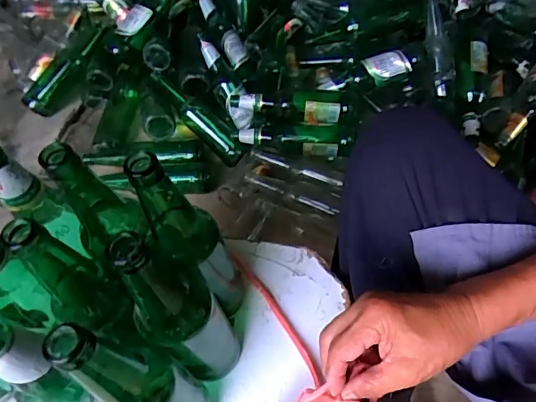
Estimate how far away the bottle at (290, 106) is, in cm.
94.4
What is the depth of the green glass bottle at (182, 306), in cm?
41.2
